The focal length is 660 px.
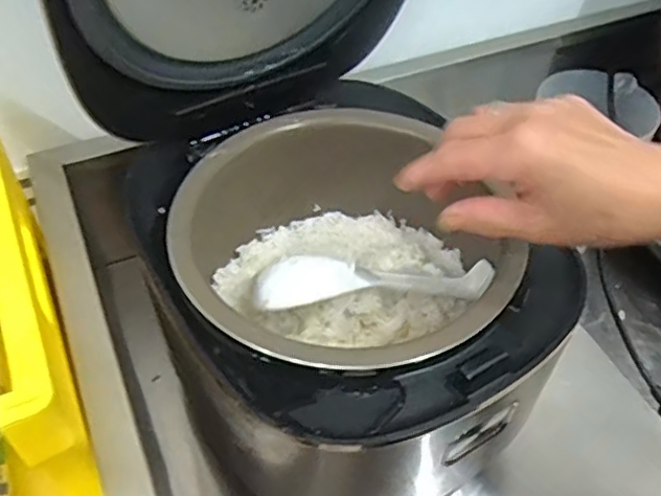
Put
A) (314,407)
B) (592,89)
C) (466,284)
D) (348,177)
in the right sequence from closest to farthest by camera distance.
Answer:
1. (314,407)
2. (466,284)
3. (348,177)
4. (592,89)

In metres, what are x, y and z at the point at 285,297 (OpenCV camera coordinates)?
(-0.030, 0.033, 0.439)

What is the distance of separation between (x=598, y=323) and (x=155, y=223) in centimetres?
51.3

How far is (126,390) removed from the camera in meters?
0.400

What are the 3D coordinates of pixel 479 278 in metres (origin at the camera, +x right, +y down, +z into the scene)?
(0.111, 0.023, 0.488)

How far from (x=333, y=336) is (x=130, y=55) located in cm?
22.8

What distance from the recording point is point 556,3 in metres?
0.765

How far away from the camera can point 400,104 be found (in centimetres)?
54.9

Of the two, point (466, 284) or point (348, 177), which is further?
point (348, 177)

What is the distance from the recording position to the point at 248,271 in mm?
527

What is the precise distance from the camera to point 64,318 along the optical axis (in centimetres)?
43.5

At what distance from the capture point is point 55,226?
495mm

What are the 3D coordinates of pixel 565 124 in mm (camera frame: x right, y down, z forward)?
(117, -62, 326)

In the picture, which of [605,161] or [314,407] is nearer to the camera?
[605,161]

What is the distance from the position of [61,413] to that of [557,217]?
0.897 feet

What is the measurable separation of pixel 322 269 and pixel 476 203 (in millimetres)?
143

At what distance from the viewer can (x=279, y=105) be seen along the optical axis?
522 mm

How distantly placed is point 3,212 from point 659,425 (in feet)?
1.739

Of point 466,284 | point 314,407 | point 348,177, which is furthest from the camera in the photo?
point 348,177

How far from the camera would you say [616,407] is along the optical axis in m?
0.566

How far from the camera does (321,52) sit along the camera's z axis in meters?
0.506

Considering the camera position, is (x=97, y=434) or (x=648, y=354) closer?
(x=97, y=434)

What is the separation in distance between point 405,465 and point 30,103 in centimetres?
41.7
